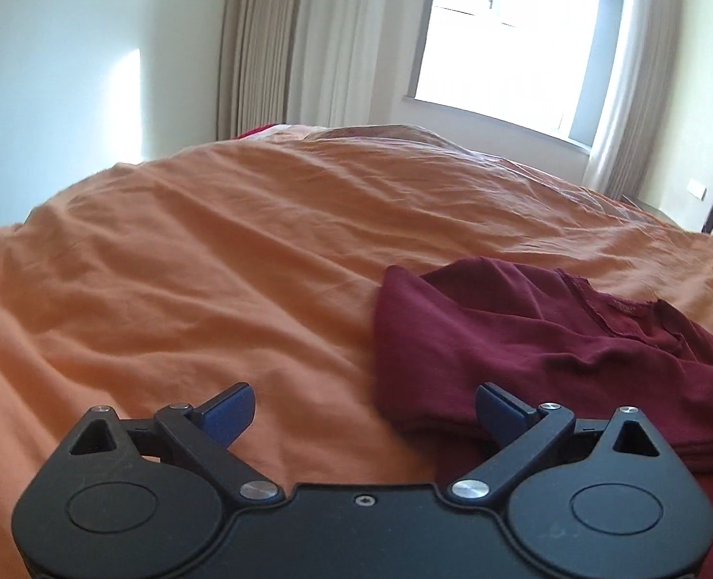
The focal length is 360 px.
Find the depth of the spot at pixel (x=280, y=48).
Somewhere near 2.06 meters.

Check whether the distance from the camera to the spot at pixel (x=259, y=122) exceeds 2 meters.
yes

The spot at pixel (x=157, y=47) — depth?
The camera is 1.43 meters from the spot at pixel (x=157, y=47).

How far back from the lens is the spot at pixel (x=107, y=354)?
Somewhere near 0.17 meters.

